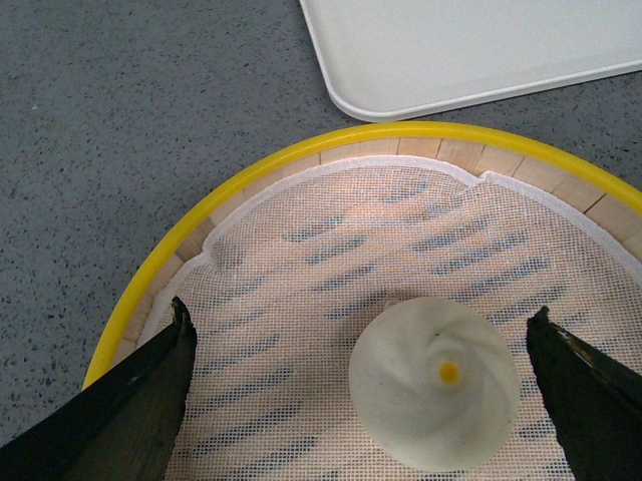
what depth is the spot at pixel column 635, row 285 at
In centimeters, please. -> 15.9 cm
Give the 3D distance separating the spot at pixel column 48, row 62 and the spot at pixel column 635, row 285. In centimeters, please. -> 38.2 cm
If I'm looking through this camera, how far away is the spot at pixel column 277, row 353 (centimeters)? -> 16.2 cm
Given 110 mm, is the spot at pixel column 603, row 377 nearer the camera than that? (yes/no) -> yes
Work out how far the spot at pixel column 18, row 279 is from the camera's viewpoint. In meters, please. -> 0.214 m
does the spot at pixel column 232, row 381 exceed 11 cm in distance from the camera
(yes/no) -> yes
